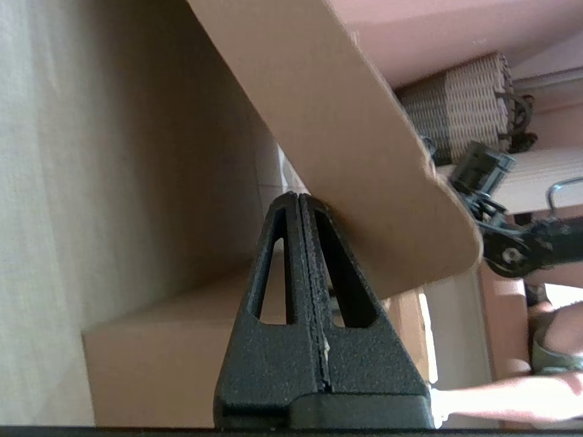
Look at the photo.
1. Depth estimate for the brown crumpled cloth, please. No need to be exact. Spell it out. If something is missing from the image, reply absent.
absent
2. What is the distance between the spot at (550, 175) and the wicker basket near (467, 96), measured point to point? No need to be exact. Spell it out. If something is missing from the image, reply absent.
Twelve inches.
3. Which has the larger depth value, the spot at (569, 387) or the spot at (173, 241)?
The spot at (569, 387).
